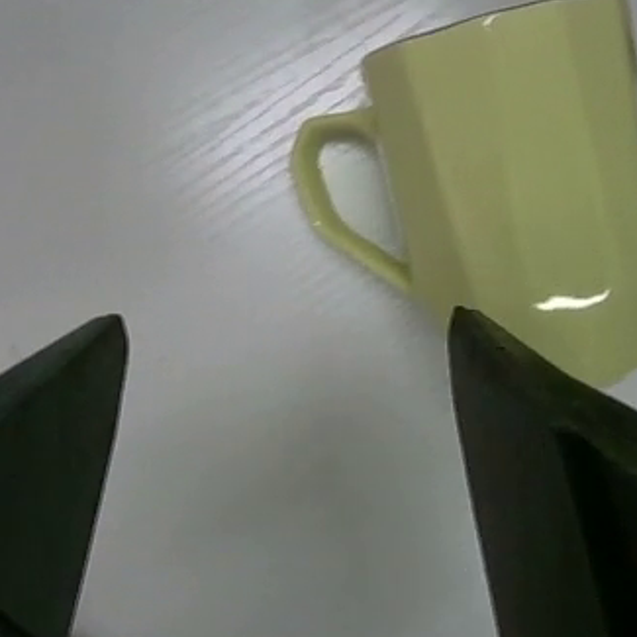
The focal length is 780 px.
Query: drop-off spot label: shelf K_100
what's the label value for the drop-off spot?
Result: shelf K_100
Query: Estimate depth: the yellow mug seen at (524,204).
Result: 21.7 cm
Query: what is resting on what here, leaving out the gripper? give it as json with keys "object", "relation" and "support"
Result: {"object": "mug", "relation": "on", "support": "table"}
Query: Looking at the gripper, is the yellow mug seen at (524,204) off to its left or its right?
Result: right
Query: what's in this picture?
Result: a yellow-green mug lies on a pale wood-grain surface, with two dark gripper fingers reaching in from the bottom corners.
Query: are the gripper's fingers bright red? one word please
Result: black
